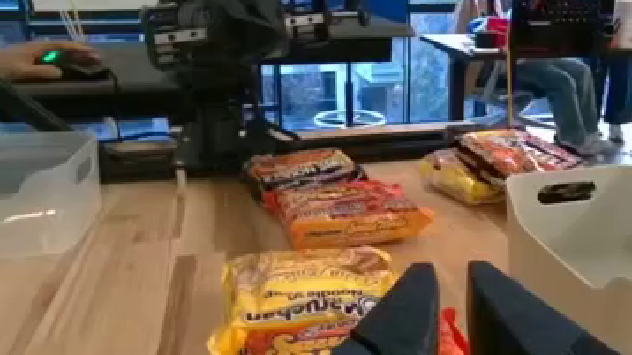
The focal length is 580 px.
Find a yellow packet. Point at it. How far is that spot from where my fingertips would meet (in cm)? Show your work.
Where the fingertips would meet: at (458, 285), depth: about 10.9 cm
Yellow packet: at (292, 290), depth: about 38.2 cm
Forward = object depth - fingertip depth = 38.2 - 10.9 = 27.3 cm
Right of the fingertips: about -8.4 cm
Down from the fingertips: about 5.0 cm
Distance = sqrt(forward^2 + right^2 + down^2) = sqrt(27.3^2 + (-8.4)^2 + 5.0^2) = 29.0 cm
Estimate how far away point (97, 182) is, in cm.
60.2
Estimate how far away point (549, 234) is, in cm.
49.8
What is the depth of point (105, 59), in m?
1.146
